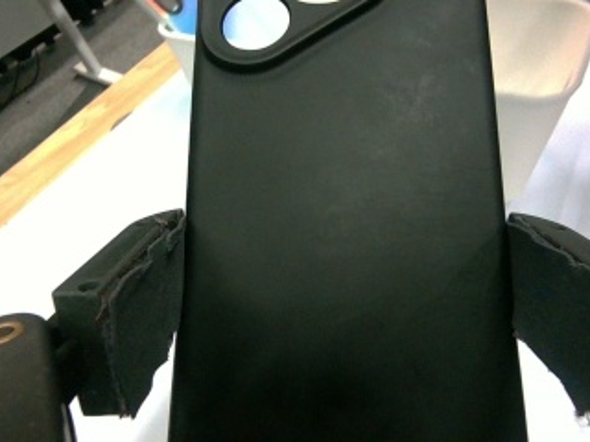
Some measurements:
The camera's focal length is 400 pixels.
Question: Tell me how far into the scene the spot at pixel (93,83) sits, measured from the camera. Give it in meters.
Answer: About 1.713 meters.

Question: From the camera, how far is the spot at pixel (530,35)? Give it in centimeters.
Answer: 25.5 centimeters from the camera.

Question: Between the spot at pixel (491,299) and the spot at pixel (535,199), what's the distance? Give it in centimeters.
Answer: Just about 22.0 centimeters.

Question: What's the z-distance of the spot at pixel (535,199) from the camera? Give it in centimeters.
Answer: The spot at pixel (535,199) sits about 26.4 centimeters away.

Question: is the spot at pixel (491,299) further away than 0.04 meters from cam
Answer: Yes

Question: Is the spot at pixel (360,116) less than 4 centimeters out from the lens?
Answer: No

